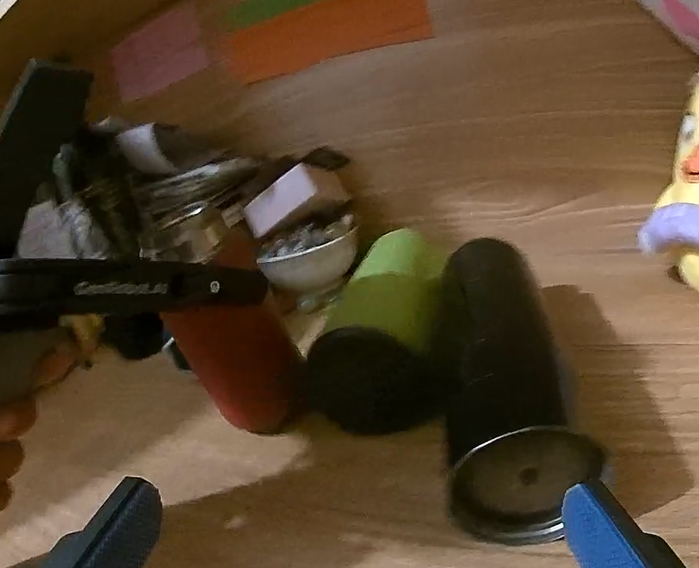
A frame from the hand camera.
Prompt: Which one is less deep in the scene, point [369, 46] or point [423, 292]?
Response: point [423, 292]

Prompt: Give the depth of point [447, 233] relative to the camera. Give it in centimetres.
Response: approx. 46.5cm

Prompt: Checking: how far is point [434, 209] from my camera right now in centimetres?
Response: approx. 46.1cm

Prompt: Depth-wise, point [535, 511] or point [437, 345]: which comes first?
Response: point [535, 511]

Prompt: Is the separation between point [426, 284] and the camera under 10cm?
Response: no

